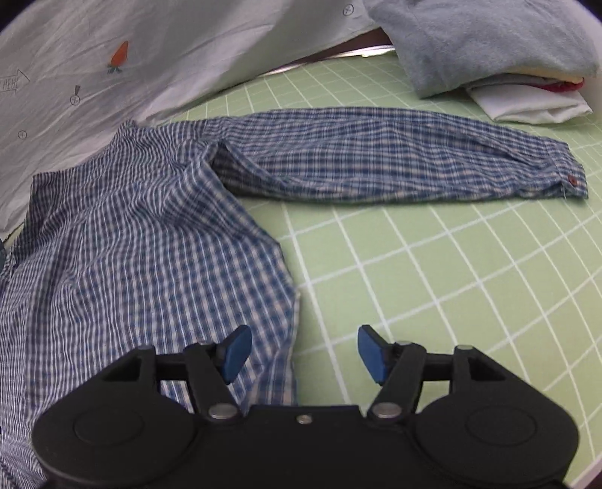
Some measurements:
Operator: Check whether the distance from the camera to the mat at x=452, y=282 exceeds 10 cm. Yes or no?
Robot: Yes.
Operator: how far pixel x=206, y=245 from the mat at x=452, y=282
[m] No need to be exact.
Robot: About 0.20 m.
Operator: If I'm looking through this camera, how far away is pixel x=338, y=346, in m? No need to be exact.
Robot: I'd say 0.17 m.
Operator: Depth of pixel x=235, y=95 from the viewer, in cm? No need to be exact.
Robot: Approximately 42 cm.
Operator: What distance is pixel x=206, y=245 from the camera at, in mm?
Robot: The camera is 229 mm from pixel x=206, y=245.
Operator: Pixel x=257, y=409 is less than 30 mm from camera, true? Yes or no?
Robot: No.
